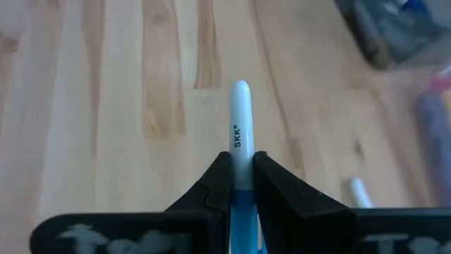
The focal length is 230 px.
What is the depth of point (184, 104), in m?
0.238
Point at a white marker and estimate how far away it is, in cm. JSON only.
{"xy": [242, 131], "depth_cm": 10.2}
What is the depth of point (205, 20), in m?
0.279
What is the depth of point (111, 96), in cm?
23.6
